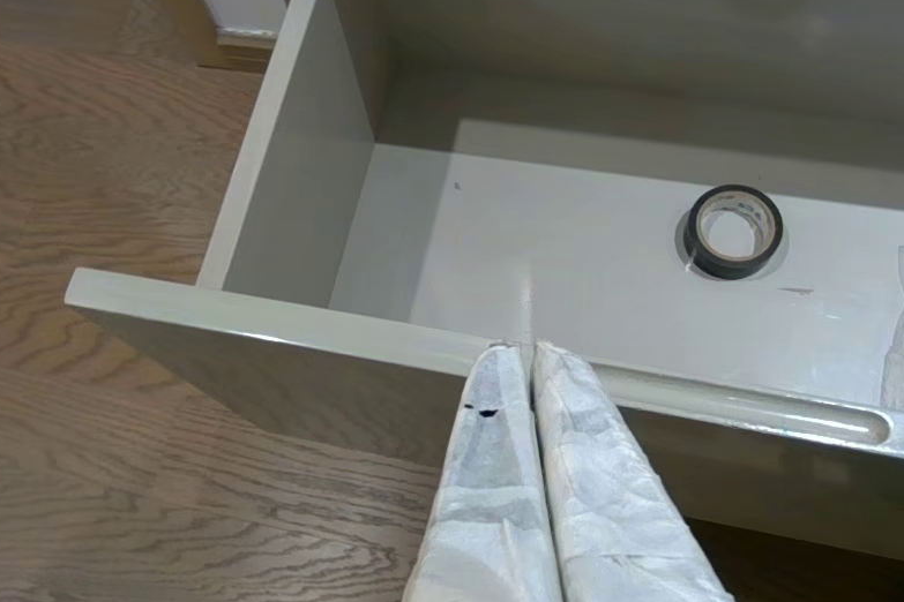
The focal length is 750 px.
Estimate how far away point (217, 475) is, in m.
0.927
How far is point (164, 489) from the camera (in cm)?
92.9
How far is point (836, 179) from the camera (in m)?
0.533
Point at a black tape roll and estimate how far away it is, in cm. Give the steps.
Pixel: (737, 200)
Edges: (691, 211), (773, 252)
Apparent span = sqrt((773 - 691)^2 + (252 - 211)^2) = 92 px
Real span: about 6.3 cm
Depth = focal length * real span / apparent span = 750 * 6.3 / 92 = 51.4 cm
